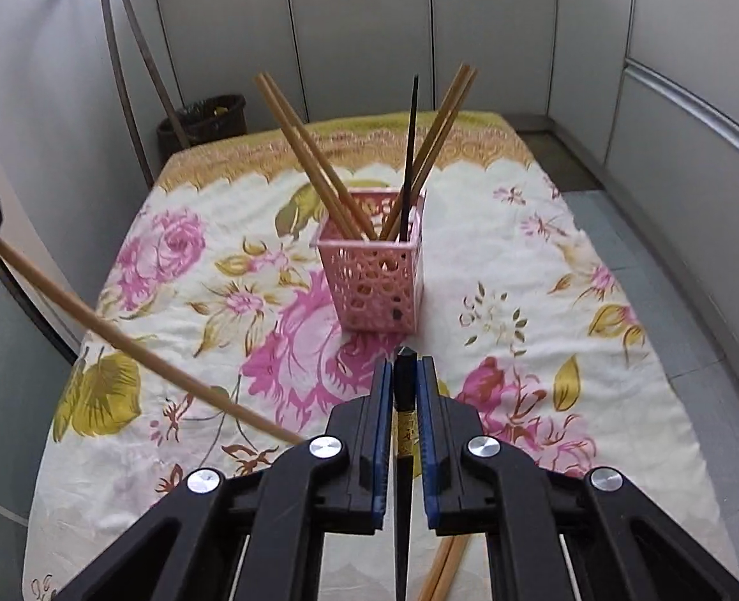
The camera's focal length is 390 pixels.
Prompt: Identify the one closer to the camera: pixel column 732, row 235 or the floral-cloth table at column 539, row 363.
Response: floral-cloth table at column 539, row 363

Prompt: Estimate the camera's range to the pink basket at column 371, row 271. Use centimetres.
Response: 29.4

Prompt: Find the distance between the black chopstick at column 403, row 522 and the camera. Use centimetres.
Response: 12.7

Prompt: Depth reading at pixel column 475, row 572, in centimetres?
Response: 20.0

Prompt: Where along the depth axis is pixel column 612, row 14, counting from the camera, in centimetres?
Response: 62.5

